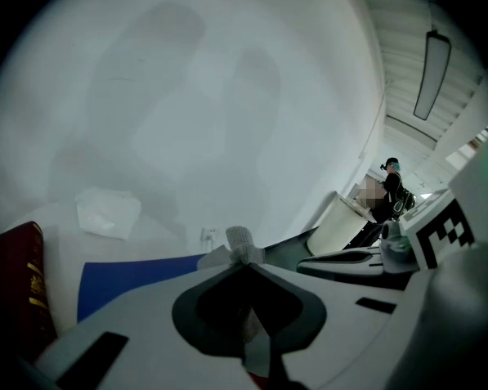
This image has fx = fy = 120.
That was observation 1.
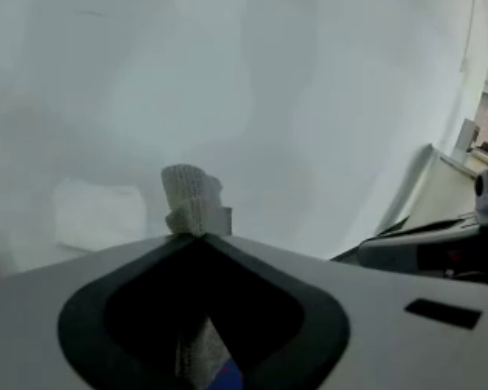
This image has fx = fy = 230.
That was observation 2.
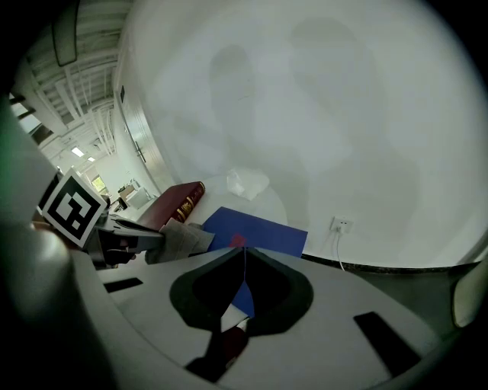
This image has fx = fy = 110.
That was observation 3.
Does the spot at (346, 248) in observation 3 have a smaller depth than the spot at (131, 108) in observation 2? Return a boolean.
false

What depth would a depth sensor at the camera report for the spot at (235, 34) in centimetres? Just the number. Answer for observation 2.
34.7

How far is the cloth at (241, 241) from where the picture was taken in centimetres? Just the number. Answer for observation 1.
11.8

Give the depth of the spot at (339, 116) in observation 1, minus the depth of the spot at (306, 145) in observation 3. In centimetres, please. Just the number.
25.2

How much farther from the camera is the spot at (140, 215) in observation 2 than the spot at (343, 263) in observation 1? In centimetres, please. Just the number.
19.4

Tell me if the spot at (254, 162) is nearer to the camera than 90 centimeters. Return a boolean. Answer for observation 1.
true

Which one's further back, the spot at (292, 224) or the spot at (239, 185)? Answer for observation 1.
spot at (292, 224)

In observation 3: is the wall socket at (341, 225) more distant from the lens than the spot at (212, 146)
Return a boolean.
false

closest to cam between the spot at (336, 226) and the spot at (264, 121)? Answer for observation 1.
spot at (264, 121)

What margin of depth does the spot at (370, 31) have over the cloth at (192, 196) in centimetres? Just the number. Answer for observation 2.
39.7

